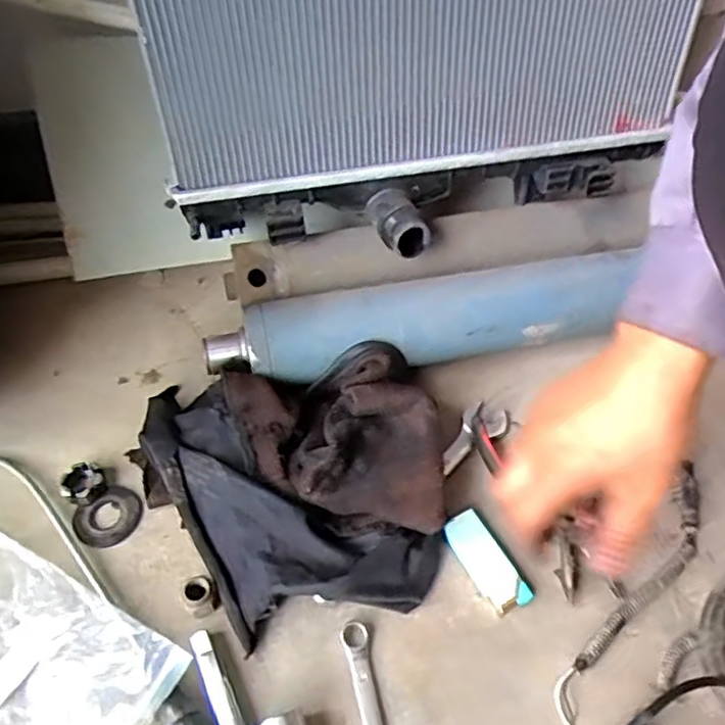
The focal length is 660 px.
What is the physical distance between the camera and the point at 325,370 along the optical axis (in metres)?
0.513

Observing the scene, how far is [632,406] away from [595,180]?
280 millimetres

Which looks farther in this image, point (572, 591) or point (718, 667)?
point (572, 591)

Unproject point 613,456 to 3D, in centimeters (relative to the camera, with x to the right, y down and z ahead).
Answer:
(13.6, 5.1, 35.7)

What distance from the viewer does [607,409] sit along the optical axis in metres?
0.360

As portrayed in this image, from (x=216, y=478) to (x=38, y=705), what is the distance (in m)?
0.172

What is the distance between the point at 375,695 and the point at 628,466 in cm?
21.4

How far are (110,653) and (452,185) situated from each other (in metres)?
0.437

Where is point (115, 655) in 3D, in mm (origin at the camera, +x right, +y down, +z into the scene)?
(-155, 184, 415)

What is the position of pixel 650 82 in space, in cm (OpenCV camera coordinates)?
(23.6, -23.0, 54.0)

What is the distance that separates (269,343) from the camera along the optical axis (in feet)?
1.664

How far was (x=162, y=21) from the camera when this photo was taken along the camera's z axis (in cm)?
46.1

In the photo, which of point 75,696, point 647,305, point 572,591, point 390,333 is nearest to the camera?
point 647,305

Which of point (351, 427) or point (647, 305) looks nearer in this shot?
point (647, 305)

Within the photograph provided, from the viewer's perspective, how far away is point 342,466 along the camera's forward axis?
479 millimetres

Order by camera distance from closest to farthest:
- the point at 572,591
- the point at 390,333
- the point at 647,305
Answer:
the point at 647,305
the point at 572,591
the point at 390,333

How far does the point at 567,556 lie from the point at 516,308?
0.194 meters

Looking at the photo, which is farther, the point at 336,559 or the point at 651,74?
the point at 651,74

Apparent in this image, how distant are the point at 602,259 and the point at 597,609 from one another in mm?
285

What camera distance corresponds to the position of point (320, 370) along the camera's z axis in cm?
51.4

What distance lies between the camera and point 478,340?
54.0 centimetres

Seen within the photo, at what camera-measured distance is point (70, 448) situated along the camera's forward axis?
1.702 ft

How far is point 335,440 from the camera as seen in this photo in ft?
1.595
